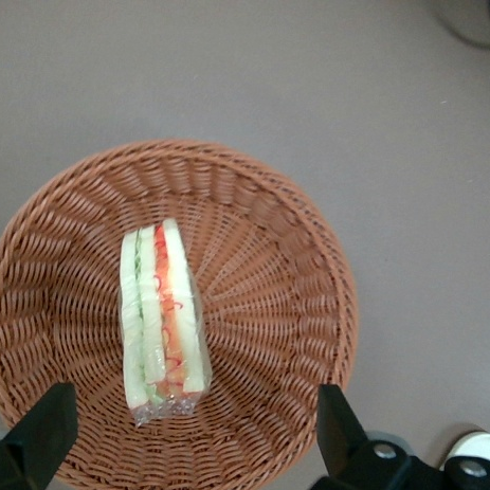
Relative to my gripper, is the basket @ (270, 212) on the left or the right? right
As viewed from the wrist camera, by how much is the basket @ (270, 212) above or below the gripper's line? 0.061 m up
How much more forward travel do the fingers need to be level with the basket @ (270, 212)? 0.190 m
